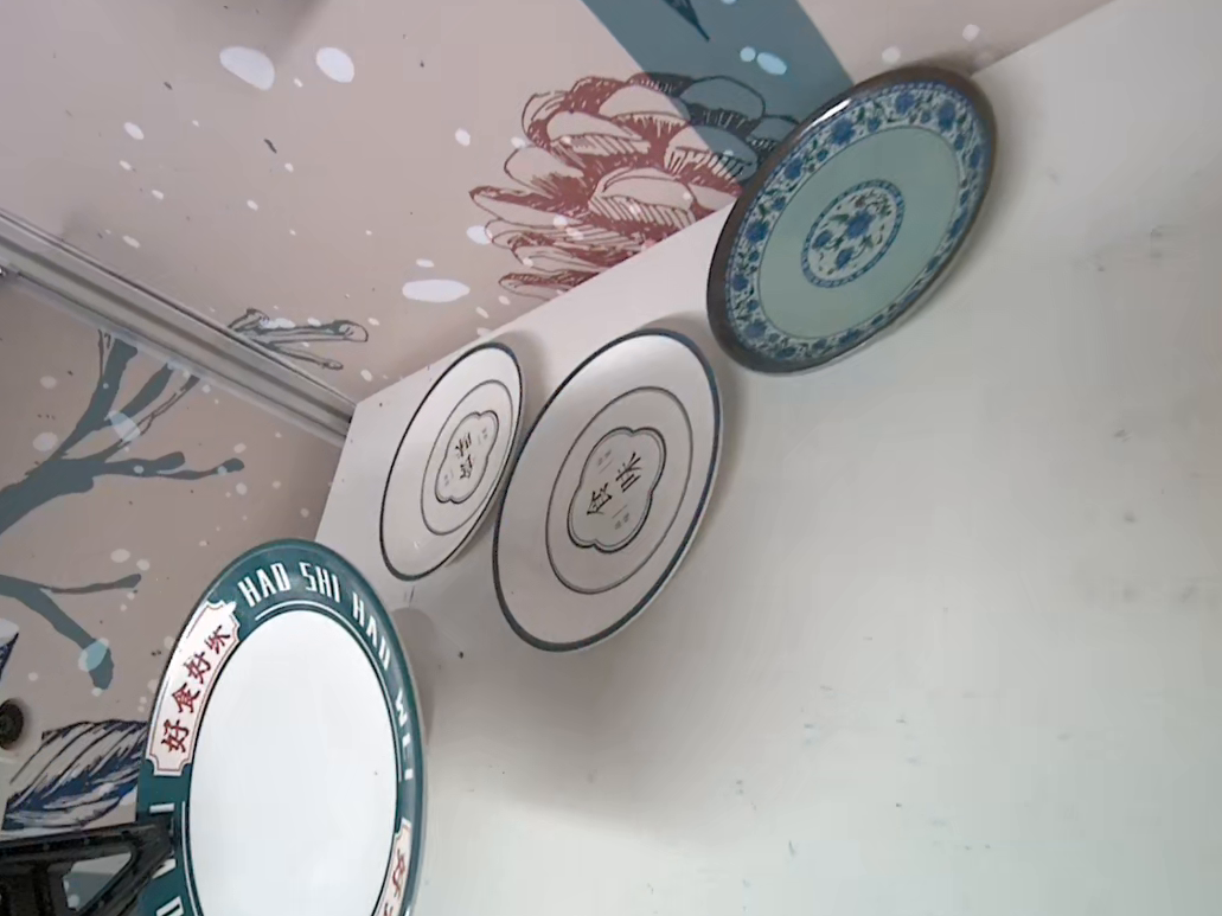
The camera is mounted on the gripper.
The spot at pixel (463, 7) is 16.7 cm above the table.
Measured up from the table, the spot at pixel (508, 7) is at 15.2 cm.
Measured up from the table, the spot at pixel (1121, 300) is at 0.0 cm.
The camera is 27.4 cm above the table.
